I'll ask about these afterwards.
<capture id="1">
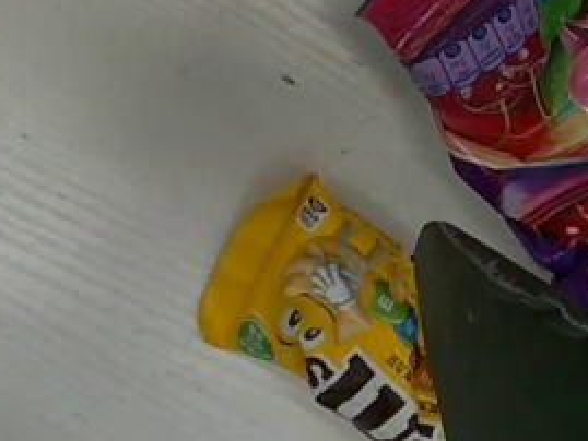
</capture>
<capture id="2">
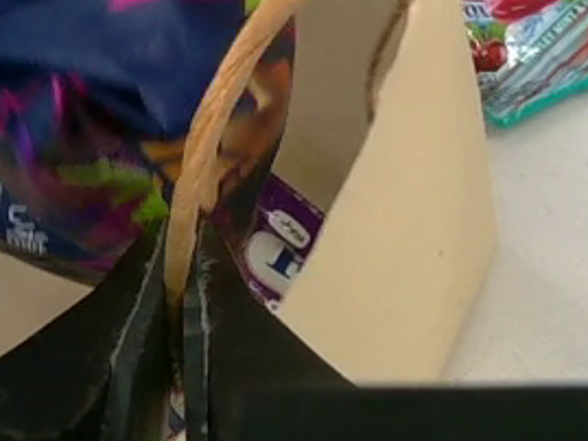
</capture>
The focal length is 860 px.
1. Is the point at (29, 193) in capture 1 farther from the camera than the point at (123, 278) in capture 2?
Yes.
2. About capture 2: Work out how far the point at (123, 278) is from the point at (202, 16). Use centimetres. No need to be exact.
Around 5 cm.
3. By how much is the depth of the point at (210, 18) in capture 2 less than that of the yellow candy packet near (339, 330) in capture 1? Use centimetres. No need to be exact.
11 cm.
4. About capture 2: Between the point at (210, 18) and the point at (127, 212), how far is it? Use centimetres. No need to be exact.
Around 4 cm.
